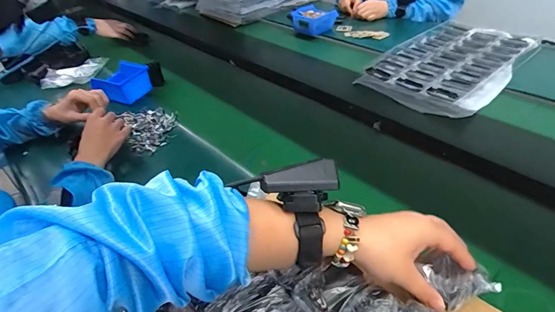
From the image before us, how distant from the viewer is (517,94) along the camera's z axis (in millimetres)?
880

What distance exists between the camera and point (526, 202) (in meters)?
0.619

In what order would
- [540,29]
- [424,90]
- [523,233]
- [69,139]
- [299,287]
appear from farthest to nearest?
[540,29], [424,90], [69,139], [523,233], [299,287]

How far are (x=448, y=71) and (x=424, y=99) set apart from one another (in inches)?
5.73

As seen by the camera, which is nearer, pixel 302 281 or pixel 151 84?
pixel 302 281

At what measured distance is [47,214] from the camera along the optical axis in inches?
10.37

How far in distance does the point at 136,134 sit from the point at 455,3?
1.252 meters

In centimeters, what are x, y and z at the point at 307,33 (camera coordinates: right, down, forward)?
(11.1, -45.7, 133.3)

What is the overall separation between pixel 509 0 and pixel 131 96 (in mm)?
1821

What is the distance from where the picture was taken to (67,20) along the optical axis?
3.993ft

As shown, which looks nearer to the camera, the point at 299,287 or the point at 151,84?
the point at 299,287

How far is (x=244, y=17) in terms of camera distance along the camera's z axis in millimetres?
1443

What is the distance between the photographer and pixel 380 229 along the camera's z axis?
0.332 metres

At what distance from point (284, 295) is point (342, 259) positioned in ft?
0.252

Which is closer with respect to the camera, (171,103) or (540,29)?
(171,103)

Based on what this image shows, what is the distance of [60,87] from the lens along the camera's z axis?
1095 millimetres

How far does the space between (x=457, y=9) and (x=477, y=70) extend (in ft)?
1.728

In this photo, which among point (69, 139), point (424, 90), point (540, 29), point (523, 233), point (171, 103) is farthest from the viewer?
point (540, 29)

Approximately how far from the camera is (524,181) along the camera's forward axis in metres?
0.630

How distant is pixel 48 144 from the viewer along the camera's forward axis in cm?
85.2

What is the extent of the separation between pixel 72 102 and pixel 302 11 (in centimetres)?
89.5

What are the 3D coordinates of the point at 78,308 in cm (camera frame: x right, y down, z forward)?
(-12.6, 9.7, 22.7)

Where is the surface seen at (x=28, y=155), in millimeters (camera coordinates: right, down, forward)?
(-586, -1, 846)
